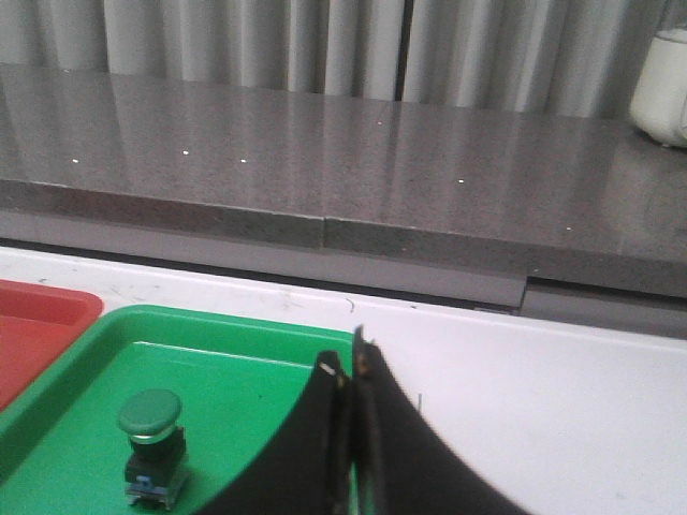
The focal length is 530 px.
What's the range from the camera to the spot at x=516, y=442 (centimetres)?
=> 42.9
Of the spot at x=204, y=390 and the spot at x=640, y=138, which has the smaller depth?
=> spot at x=204, y=390
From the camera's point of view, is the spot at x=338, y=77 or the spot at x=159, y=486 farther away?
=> spot at x=338, y=77
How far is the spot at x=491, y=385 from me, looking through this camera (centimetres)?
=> 48.6
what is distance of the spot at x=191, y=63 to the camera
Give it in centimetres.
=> 104.5
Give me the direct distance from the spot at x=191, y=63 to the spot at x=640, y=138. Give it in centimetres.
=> 83.8
